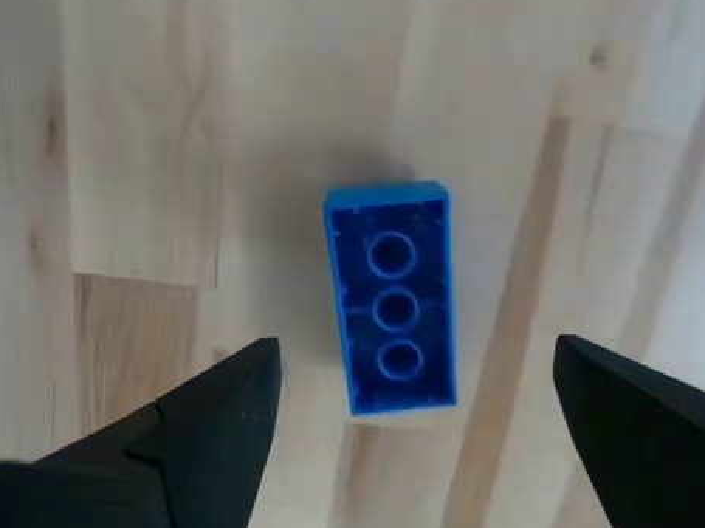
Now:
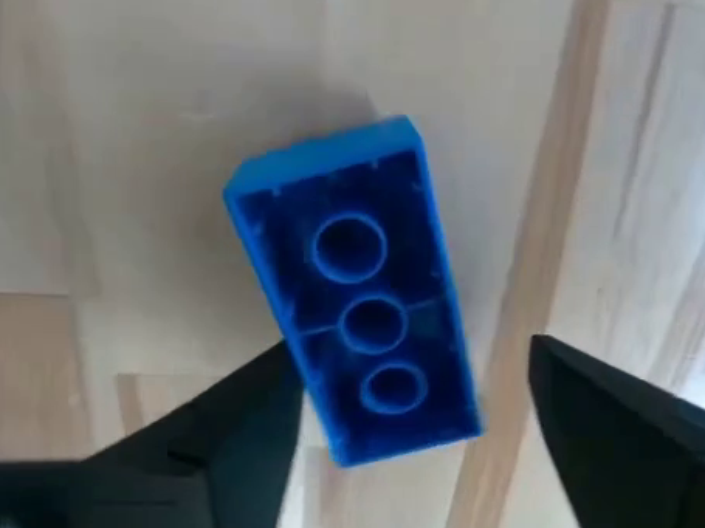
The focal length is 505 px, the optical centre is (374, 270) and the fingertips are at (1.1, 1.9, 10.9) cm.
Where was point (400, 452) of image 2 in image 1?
[397, 410]
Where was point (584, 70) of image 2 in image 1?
[554, 163]
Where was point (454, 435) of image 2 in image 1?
[438, 402]
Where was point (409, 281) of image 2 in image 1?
[423, 284]
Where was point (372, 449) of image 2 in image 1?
[377, 405]
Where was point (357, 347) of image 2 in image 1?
[382, 325]
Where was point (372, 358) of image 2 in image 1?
[390, 335]
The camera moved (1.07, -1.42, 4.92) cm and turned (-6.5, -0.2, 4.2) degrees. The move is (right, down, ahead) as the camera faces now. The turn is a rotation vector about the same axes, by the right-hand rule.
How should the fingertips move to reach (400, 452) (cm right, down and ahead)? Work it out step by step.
Match in image 1: (397, 410)
Lens distortion: small
Without the rotation = (397, 410) rotated by (6.5, 0.2, -4.2) degrees = (406, 348)
Shift in y = 348 − 452 = -104 px
Pixels from centre = 348 − 270 = 78 px
Depth = (focal length × move down − pixels from centre × move ahead) / shift = (505 × (-1.42) − 78 × 4.92) / (-104) = (-717.1 − 383.76) / (-104) = -1100.86 / (-104) = 10.6 cm
Right of the camera = (x − centre x) × depth / focal length = (400 − 374) × 10.6 / 505 = 0.5 cm
Down from the camera = (y − centre y) × depth / focal length = (452 − 270) × 10.6 / 505 = 3.8 cm
Offset = (right, down, depth) − fingertips = (0.5, 3.8, 10.6) − (1.1, 1.9, 10.9) = (-0.6, 1.9, -0.3) cm
Is that point where the fingertips would close? maybe
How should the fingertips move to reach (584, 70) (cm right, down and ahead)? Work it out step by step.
Match in image 1: (554, 163)
Lens distortion: small
Without the rotation = (554, 163) rotated by (6.5, 0.2, -4.2) degrees = (551, 88)
Shift in x = 551 − 584 = -33 px
Pixels from centre = 551 − 374 = 177 px
Depth = (focal length × move right − pixels from centre × move ahead) / shift = (505 × 1.07 − 177 × 4.92) / (-33) = (540.35 − 870.84) / (-33) = -330.49 / (-33) = 10.0 cm
Right of the camera = (x − centre x) × depth / focal length = (584 − 374) × 10.0 / 505 = 4.2 cm
Down from the camera = (y − centre y) × depth / focal length = (70 − 270) × 10.0 / 505 = -4.0 cm
Offset = (right, down, depth) − fingertips = (4.2, -4.0, 10.0) − (1.1, 1.9, 10.9) = (3.1, -5.9, -0.9) cm
Is that point where the fingertips would close? no
